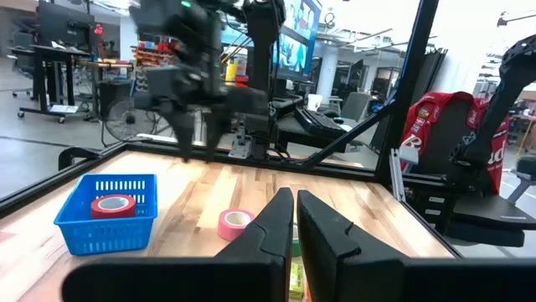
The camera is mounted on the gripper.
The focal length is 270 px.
distance left right from fingers to the pink roll at (235,217) (centimeters)? Reply in plain English.
Something like 7.4 cm to the left.

What lateral offset separates the red tape roll at (112,205) from the gripper's fingertips (centimeters)? Reply in plain English.
It's 26.9 cm to the left.

Estimate the distance between the fingertips and the basket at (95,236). Give it in centimeters. Reply in plain English.
About 35.8 cm.

Along the gripper's axis, how far is the pink roll at (235,217) ahead of the jaws (centimeters)? Reply in plain English.
Approx. 32.4 cm.

Would the hand remain short of the red tape roll at (112,205) following a 13 cm forward move along its axis?
yes

Based on the hand-eye camera, up or down to aim at the red tape roll at (112,205)? Reply in plain English.
Head down to aim at the red tape roll at (112,205).

